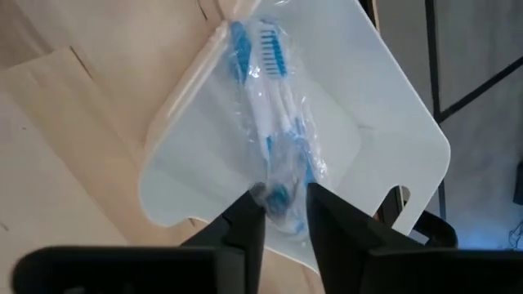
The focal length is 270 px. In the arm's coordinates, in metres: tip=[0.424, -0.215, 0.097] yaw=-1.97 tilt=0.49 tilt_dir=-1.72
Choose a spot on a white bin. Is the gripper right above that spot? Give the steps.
White bin: pixel (386, 153)
Spot straight below the gripper: (212, 144)
Gap right in the image: about 0.137 m
Gap up in the image: about -0.013 m
Image right, in the arm's axes = (cos(yaw), sin(yaw)) = (cos(-1.97), sin(-1.97)) = (-0.389, -0.921)
Image up, in the arm's axes = (-sin(yaw), cos(yaw)) = (0.921, -0.389)
Move = gap right * image right + gap up * image up = 0.137 * (-0.389, -0.921) + (-0.013) * (0.921, -0.389) = (-0.065, -0.121) m
Goal = tip + move = (0.424, -0.215) + (-0.065, -0.121) = (0.359, -0.336) m
Distance to move = sqrt((-0.065)^2 + (-0.121)^2) = 0.137 m
Lined up (within 0.02 m)? 0.137 >= 0.02, so no
